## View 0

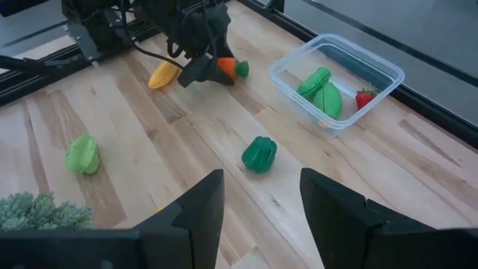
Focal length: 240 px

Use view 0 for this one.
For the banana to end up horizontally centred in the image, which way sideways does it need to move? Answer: right
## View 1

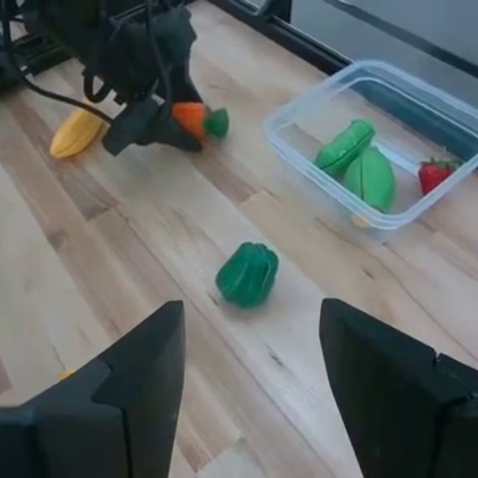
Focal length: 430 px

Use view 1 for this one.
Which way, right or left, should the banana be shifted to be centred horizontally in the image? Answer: right
